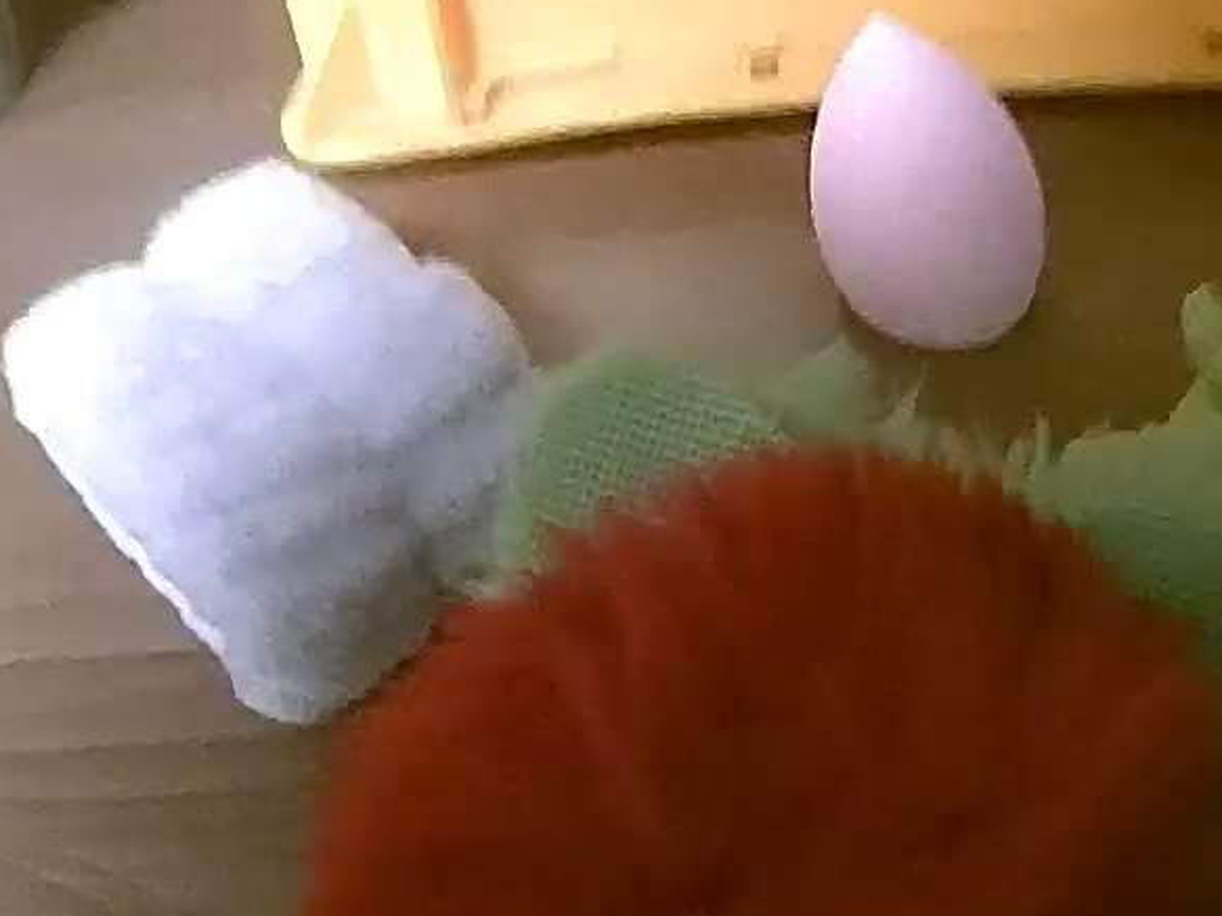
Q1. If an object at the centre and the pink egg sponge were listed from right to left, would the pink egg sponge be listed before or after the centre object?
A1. before

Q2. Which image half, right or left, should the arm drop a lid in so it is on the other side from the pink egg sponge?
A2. left

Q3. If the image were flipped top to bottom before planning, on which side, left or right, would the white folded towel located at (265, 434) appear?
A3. left

